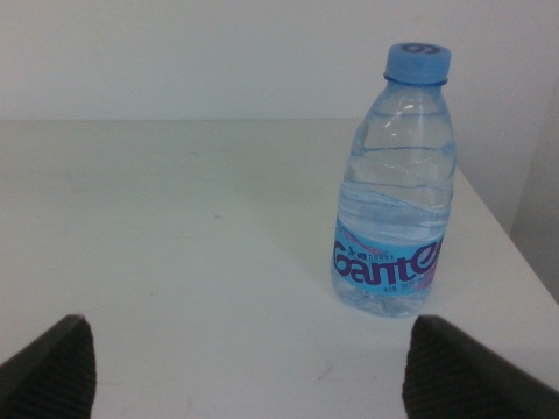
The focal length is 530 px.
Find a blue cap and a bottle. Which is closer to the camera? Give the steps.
Blue cap: pixel (417, 65), depth ~ 26.3 cm
Bottle: pixel (396, 185), depth ~ 29.3 cm
Depths: 26.3 < 29.3
Closer to the camera: blue cap
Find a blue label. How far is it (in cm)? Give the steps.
Location: (389, 269)
Edge pixels: (333, 253), (435, 269)
Size in pixels = sqrt((435 - 333)**2 + (269 - 253)**2) = 103 px
Physical size ~ 6.2 cm
Depth = focal length * physical size / size in pixels = 530 * 6.2 / 103 = 31.9 cm
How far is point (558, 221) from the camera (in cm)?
60.7
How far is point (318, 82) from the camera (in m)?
0.619
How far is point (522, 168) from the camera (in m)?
0.671
